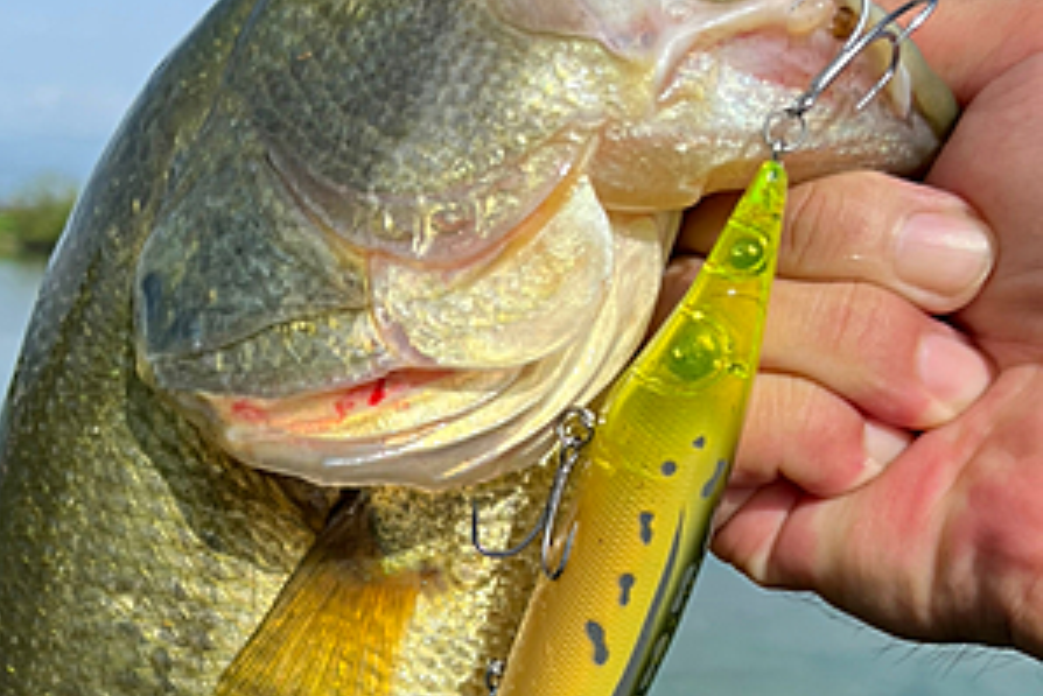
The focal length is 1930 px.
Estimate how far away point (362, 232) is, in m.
0.289
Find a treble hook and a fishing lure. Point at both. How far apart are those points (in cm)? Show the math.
Treble hook: at (554, 498), depth ~ 28.6 cm
Fishing lure: at (628, 540), depth ~ 28.2 cm
Difference in the image plane ~ 1.2 cm
Depth difference = 28.6 - 28.2 = 0.4 cm
Straight-line distance = sqrt(difference in the image plane**2 + depth difference**2) = sqrt(1.2**2 + 0.4**2) = 1.3 cm
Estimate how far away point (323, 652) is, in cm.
30.9
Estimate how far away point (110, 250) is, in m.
0.318
